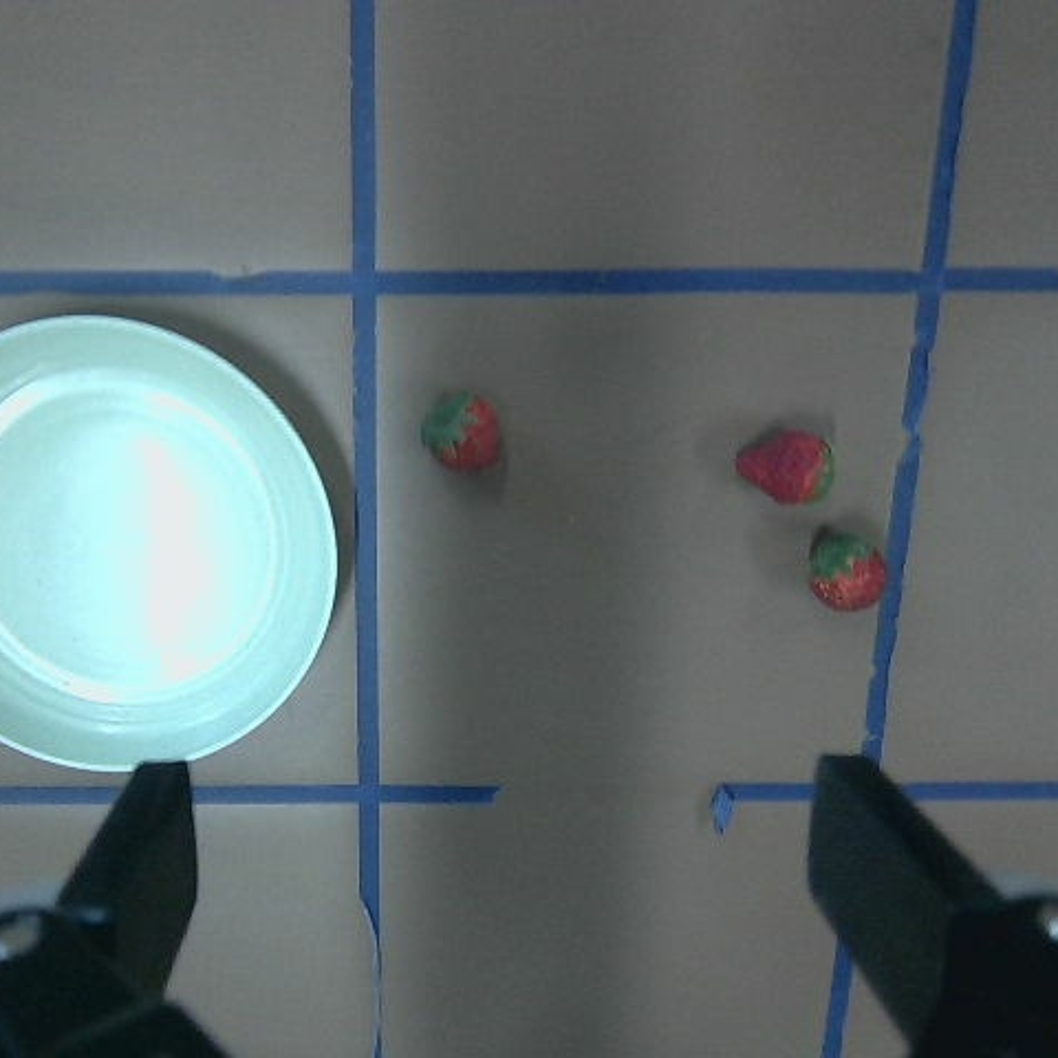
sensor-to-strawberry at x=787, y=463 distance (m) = 0.425
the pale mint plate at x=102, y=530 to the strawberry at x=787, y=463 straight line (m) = 0.293
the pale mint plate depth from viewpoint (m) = 0.451
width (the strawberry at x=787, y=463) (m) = 0.038
